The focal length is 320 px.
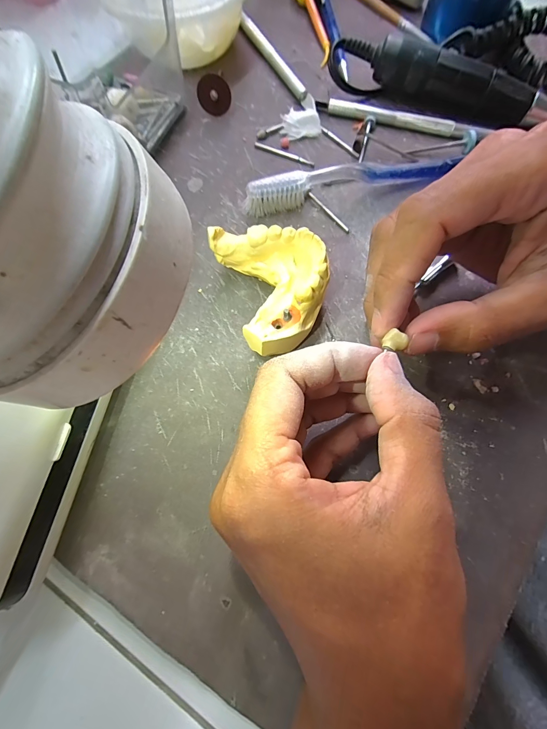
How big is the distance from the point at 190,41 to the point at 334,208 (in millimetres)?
160

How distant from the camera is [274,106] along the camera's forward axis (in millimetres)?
243

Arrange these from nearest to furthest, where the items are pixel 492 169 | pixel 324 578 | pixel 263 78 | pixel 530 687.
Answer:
pixel 324 578, pixel 492 169, pixel 530 687, pixel 263 78

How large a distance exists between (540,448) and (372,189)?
0.18 m

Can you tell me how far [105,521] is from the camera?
0.506 ft

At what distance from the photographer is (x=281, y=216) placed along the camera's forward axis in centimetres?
21.2

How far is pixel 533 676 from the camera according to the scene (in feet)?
0.61

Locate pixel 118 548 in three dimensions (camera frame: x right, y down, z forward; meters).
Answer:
(-0.075, 0.088, 0.151)

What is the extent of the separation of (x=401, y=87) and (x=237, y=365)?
22.5cm

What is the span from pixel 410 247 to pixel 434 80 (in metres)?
0.19

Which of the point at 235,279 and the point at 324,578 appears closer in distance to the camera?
the point at 324,578

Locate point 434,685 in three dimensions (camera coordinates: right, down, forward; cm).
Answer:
(4.4, 8.7, 8.4)

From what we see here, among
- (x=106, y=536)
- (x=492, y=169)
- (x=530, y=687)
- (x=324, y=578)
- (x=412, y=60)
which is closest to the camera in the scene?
(x=324, y=578)

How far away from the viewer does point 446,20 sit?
0.25m

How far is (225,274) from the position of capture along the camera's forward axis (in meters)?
0.20

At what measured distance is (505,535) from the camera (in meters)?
0.15

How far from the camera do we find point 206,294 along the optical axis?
19.5 centimetres

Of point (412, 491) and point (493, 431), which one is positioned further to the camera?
point (493, 431)

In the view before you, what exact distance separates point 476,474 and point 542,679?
0.14 meters

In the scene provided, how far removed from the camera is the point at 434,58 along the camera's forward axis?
21.5 centimetres

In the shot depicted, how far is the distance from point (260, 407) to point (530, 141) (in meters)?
0.12

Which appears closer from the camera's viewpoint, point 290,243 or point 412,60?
point 290,243

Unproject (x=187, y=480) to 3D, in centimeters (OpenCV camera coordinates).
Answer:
(-4.4, 6.0, 16.1)
